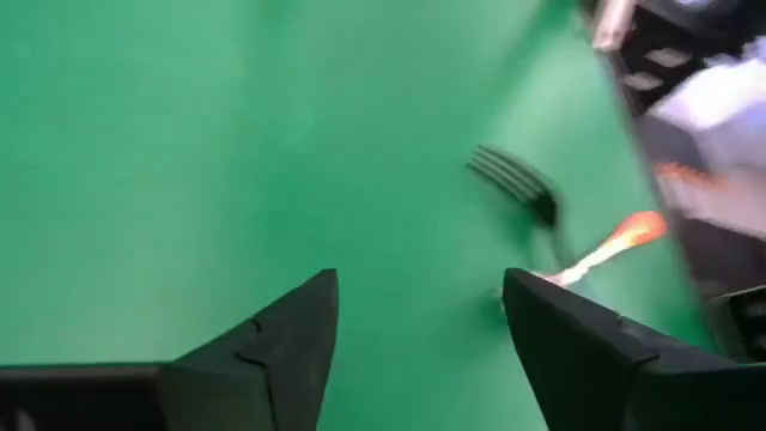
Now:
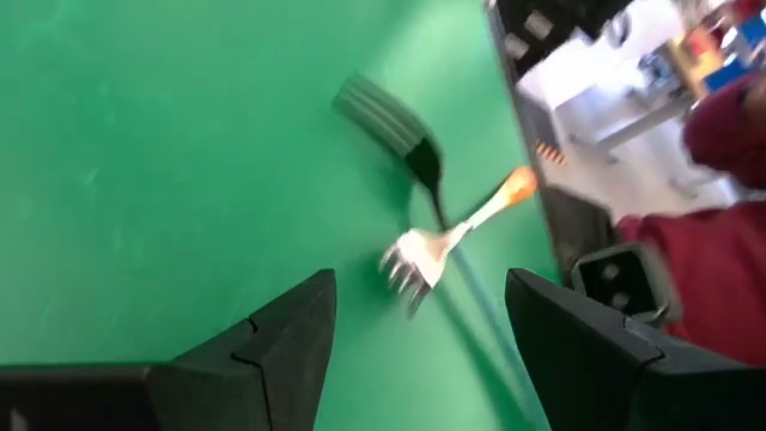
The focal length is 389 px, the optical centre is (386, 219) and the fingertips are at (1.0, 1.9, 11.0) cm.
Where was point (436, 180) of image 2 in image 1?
[553, 222]
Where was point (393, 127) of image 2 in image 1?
[514, 181]
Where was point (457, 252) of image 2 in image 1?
[585, 286]
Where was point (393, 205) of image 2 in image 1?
[516, 245]
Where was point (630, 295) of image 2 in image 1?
out of view
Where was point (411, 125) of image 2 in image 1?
[530, 178]
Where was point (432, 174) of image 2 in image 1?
[551, 217]
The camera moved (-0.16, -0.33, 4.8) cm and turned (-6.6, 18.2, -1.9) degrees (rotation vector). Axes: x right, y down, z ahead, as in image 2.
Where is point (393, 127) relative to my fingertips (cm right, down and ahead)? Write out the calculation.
Match in image 1: (514, 181)
Lens distortion: small
Corrected for the turn = (514, 181) rotated by (6.6, -18.2, 1.9) degrees = (389, 140)
Shift in y = 140 - 127 = 13 px
Pixels from centre = 140 - 219 = -79 px
Depth = (focal length · move down - pixels from centre · move ahead) / shift = (389 · (-0.33) - (-79) · 4.8) / 13 = (-128.37 - (-379.2)) / 13 = 250.83 / 13 = 19.3 cm
Right of the camera = (x - centre x) · depth / focal length = (393 - 386) · 19.3 / 389 = 0.3 cm
Down from the camera = (y - centre y) · depth / focal length = (127 - 219) · 19.3 / 389 = -4.6 cm
Offset = (right, down, depth) - fingertips = (0.3, -4.6, 19.3) - (1.0, 1.9, 11.0) = (-0.7, -6.5, 8.3) cm
If I closed now, would that point be between the fingertips? no
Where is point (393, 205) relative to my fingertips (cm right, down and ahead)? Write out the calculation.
Match in image 1: (516, 245)
Lens distortion: small
Corrected for the turn = (516, 245) rotated by (6.6, -18.2, 1.9) degrees = (388, 202)
Shift in x = 388 - 393 = -5 px, too small to triangulate
Estimated depth ≈ 18.6 cm
Right of the camera = (x - centre x) · depth / focal length = (393 - 386) · 18.6 / 389 = 0.3 cm
Down from the camera = (y - centre y) · depth / focal length = (205 - 219) · 18.6 / 389 = -0.7 cm
Offset = (right, down, depth) - fingertips = (0.3, -0.7, 18.6) - (1.0, 1.9, 11.0) = (-0.7, -2.6, 7.6) cm
If I closed now, would that point be between the fingertips? no
